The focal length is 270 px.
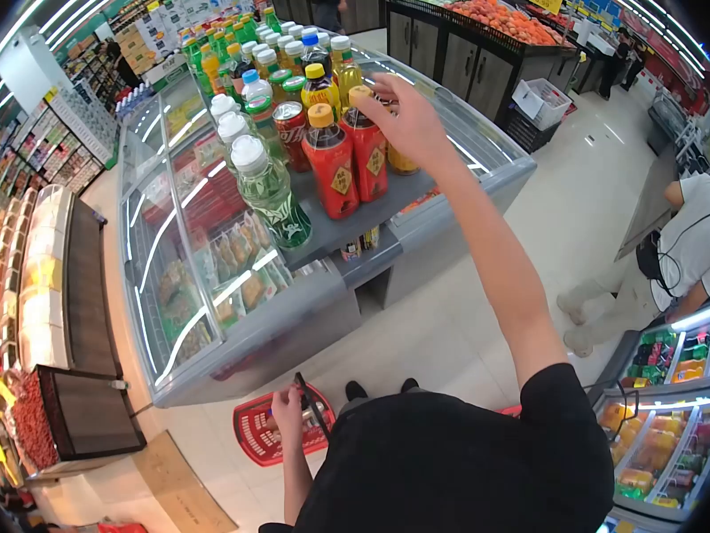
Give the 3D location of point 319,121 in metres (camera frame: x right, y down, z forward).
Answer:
(-0.043, -0.178, 0.298)

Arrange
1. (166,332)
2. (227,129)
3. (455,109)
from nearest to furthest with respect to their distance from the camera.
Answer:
1. (227,129)
2. (166,332)
3. (455,109)

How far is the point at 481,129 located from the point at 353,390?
1.442 meters

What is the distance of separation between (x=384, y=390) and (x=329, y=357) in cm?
34.7

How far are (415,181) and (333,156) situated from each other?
218 millimetres

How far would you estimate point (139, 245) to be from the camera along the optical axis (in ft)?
3.263

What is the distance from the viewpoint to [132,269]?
845mm

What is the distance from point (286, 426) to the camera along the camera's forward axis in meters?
0.472

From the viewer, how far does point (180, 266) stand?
980 millimetres

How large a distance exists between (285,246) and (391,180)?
0.225 meters

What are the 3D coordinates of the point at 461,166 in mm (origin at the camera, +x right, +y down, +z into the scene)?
(118, -110, 269)

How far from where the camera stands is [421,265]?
143.7cm

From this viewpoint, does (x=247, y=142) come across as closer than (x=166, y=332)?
Yes

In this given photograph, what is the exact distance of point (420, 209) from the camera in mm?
844

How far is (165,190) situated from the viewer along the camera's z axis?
3.789 feet

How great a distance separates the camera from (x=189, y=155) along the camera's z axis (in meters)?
1.392

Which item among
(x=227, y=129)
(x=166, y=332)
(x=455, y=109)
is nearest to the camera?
(x=227, y=129)

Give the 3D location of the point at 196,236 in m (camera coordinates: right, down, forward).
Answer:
(-0.964, -0.186, 1.455)

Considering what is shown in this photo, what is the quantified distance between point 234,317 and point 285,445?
0.521 m

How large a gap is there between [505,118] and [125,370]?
3.719 m

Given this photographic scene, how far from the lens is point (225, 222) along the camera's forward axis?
1508 millimetres

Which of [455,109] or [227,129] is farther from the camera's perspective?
[455,109]
